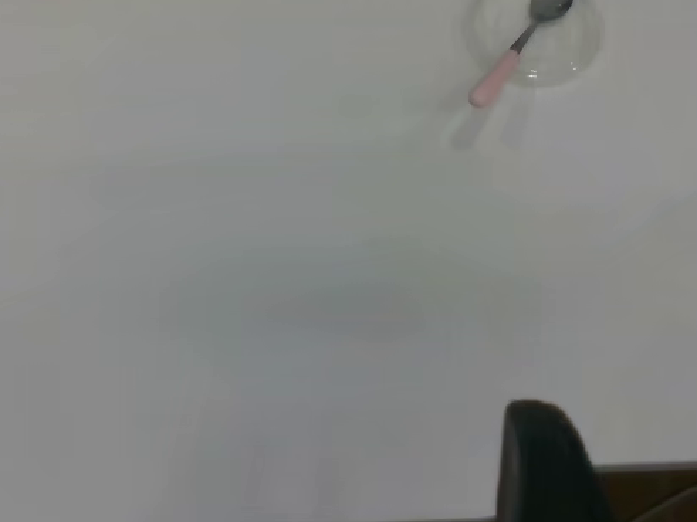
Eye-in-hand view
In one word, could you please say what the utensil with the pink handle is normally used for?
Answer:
Eating
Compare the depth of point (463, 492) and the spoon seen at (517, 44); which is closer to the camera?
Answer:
point (463, 492)
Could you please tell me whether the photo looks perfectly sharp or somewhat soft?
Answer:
The photo looks somewhat soft and slightly blurry.
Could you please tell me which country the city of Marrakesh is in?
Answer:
Morocco
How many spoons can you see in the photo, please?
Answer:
There is one spoon.
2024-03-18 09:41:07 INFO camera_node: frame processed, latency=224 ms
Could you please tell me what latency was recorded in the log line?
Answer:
224 ms
